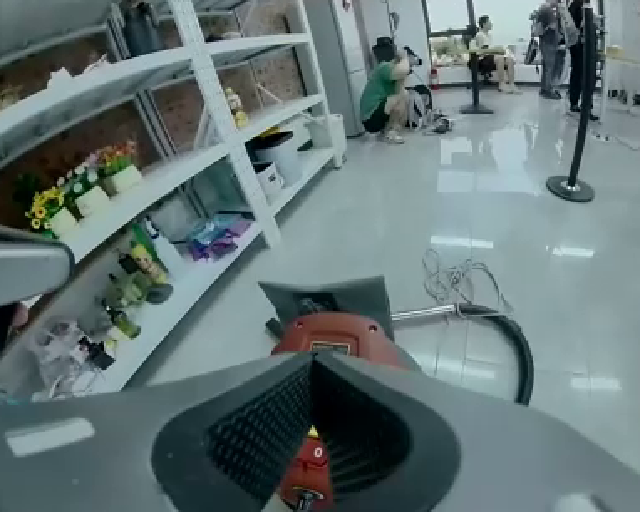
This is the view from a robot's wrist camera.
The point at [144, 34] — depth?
Approx. 23.2 inches.
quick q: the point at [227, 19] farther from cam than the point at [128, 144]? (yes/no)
Yes.
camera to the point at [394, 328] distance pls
Approx. 31.7 inches.
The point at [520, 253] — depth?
Approx. 34.1 inches.
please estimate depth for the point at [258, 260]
Approx. 49.8 inches.
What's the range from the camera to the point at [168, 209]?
Approx. 54.5 inches.
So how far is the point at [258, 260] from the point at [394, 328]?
Approx. 29.6 inches.
